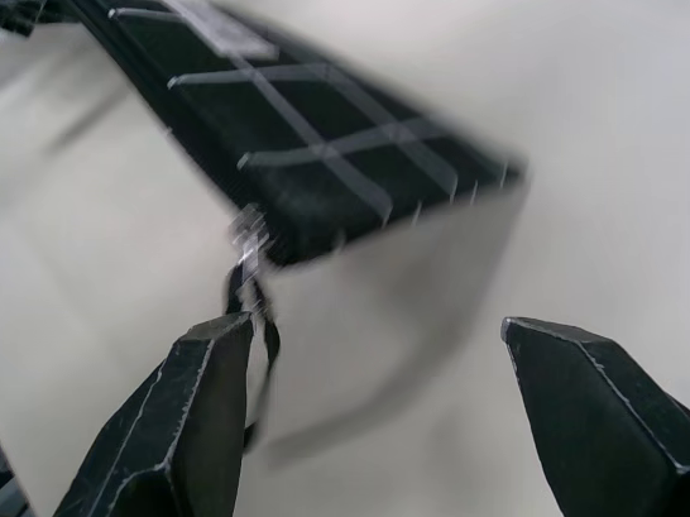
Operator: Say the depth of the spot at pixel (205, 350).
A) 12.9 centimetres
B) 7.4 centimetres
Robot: B) 7.4 centimetres
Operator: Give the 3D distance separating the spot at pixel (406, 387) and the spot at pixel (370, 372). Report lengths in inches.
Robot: 0.5 inches.
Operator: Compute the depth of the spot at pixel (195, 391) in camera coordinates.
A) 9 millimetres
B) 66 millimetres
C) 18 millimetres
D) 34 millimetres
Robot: B) 66 millimetres
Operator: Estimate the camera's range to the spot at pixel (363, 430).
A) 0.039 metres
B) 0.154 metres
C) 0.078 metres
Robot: B) 0.154 metres
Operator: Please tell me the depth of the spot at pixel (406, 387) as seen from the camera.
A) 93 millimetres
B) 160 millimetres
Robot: B) 160 millimetres
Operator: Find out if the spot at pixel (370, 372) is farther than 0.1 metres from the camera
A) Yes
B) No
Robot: A) Yes
